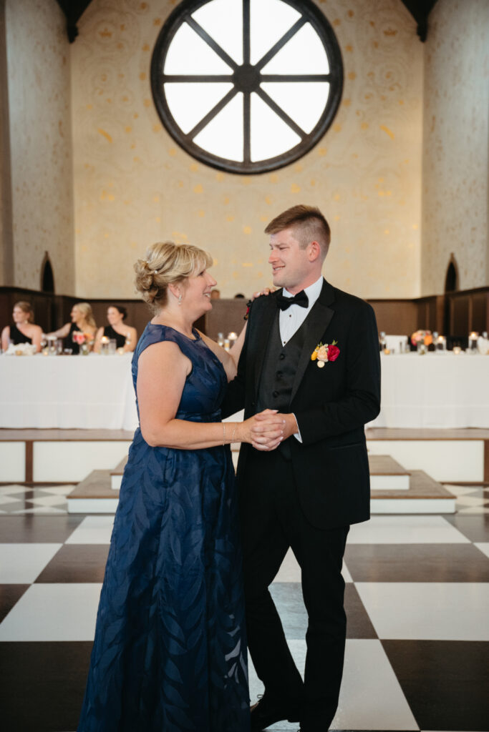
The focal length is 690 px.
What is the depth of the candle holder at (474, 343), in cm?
658.6
